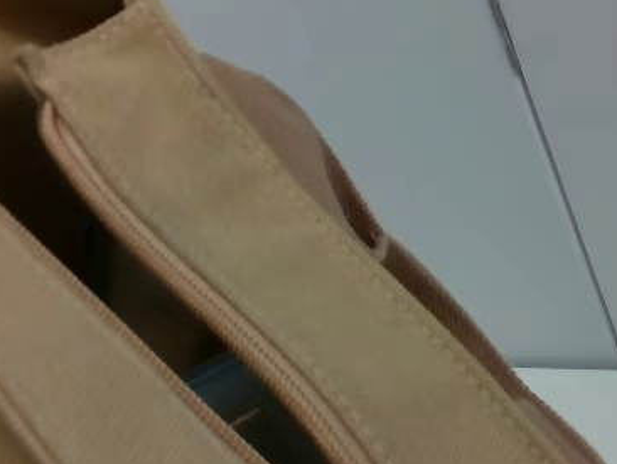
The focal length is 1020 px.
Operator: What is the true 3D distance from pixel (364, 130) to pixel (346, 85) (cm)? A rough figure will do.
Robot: About 3 cm.
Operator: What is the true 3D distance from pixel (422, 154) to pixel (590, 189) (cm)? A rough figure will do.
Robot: About 11 cm.
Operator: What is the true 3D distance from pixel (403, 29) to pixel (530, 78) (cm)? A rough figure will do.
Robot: About 8 cm.
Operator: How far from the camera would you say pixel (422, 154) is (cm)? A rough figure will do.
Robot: Around 57 cm.
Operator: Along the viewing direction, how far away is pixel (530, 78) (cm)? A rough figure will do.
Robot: Estimated at 49 cm.
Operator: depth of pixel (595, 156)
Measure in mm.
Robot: 485 mm.
